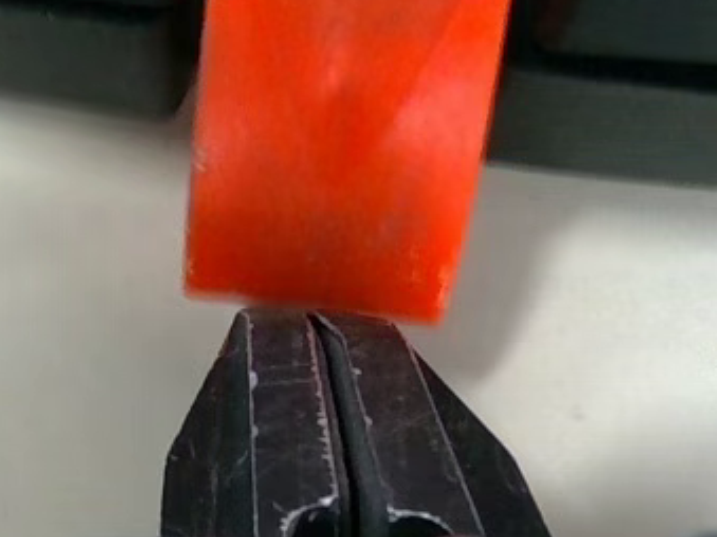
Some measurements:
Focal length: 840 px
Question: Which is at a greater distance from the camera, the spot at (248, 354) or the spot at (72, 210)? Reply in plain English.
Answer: Farther: the spot at (72, 210)

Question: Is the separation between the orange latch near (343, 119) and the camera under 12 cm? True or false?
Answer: True.

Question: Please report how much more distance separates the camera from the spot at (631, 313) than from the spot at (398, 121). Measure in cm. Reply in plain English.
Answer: I'd say 2.7 cm.

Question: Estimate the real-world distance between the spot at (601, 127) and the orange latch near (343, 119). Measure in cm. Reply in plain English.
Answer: The distance is about 3.3 cm.

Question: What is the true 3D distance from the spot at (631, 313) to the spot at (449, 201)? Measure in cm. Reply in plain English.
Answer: About 3.6 cm apart.

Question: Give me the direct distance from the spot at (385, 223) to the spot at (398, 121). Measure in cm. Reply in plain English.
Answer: My estimate is 1.1 cm.

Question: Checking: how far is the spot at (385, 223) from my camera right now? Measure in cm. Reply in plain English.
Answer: The camera is 8.9 cm from the spot at (385, 223).

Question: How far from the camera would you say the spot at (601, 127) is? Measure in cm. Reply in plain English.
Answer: About 10.0 cm from the camera.

